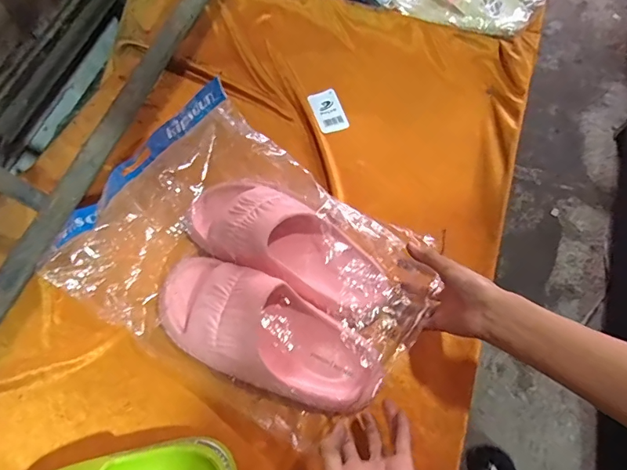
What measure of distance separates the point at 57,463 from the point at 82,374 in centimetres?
9.0

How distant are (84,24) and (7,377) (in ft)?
1.828

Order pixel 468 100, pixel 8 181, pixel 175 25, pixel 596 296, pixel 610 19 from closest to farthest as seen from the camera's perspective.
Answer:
1. pixel 8 181
2. pixel 175 25
3. pixel 468 100
4. pixel 596 296
5. pixel 610 19

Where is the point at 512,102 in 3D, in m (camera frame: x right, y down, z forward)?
(0.296, -0.198, 0.678)

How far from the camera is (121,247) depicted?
0.511 meters

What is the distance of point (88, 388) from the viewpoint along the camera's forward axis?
501 mm

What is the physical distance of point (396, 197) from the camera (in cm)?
63.5

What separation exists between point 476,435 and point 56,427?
38.85 inches

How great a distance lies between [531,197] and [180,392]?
1258 millimetres

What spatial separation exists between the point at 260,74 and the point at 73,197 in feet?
1.199

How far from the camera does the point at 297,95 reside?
704 millimetres

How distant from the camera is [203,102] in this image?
611 millimetres

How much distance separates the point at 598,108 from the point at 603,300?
0.724 metres

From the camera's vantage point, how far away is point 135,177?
1.767 ft

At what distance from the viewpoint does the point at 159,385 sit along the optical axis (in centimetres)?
50.7

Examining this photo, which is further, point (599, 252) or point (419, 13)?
point (599, 252)

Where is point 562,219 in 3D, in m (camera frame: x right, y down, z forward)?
(0.749, -0.046, 1.376)

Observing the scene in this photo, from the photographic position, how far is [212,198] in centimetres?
58.1

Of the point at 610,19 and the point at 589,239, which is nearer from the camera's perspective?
the point at 589,239

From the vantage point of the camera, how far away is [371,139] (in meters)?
0.677

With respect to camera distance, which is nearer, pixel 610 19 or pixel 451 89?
pixel 451 89

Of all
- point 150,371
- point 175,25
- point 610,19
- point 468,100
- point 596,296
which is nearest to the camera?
point 150,371

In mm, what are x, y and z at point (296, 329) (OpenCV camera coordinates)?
(-20, 107, 510)
